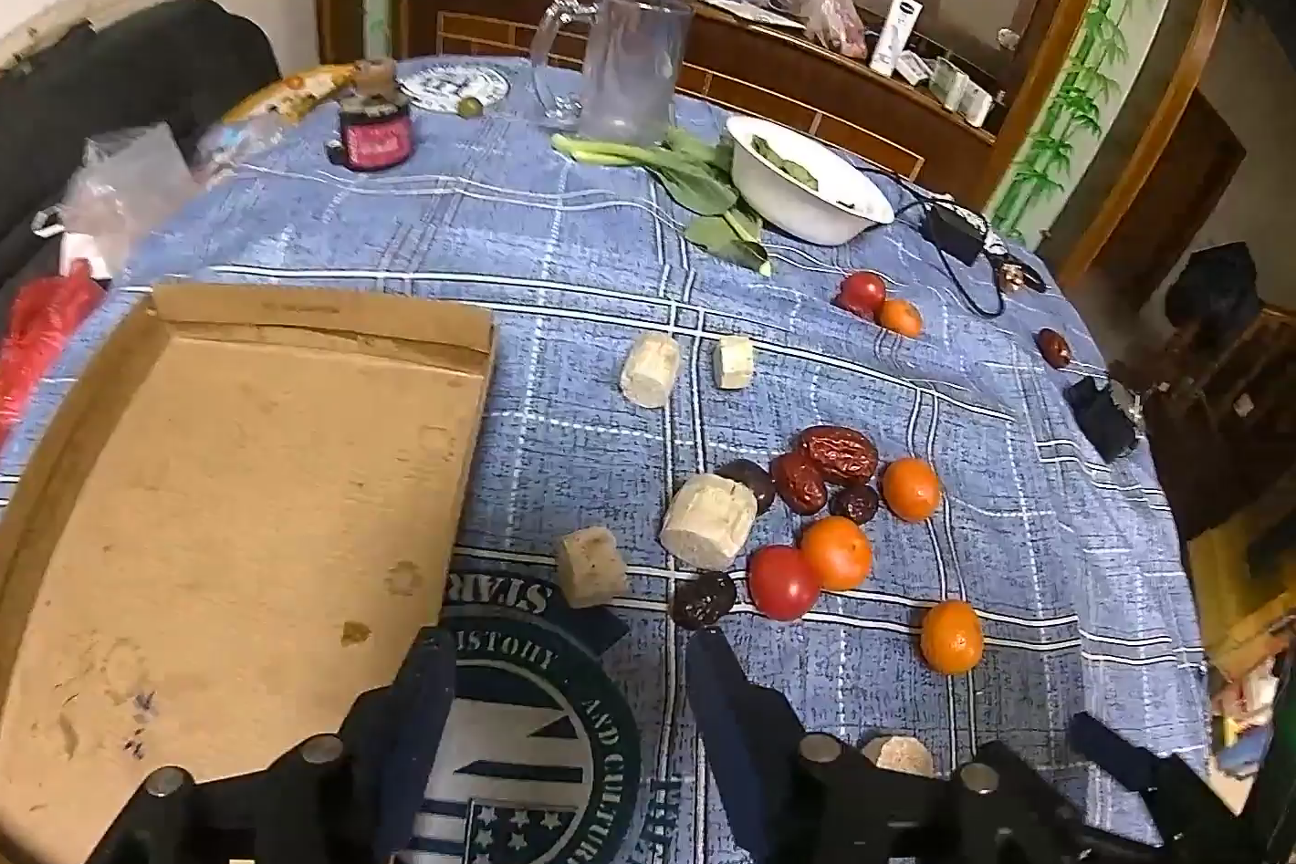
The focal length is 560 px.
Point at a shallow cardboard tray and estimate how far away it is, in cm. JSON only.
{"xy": [220, 551], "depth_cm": 19.9}
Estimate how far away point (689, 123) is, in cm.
46.5
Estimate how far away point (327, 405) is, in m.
0.24
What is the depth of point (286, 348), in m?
0.26
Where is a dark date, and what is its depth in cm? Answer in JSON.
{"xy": [793, 473], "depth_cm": 24.5}
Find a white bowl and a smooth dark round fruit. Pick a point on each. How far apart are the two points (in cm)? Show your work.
White bowl: pixel (824, 217), depth ≈ 34.3 cm
Smooth dark round fruit: pixel (702, 600), depth ≈ 21.5 cm
Gap across the image ≈ 27.6 cm
Depth gap = 34.3 - 21.5 = 12.8 cm
Distance = sqrt(gap across the image^2 + depth gap^2) = sqrt(27.6^2 + 12.8^2) = 30.4 cm
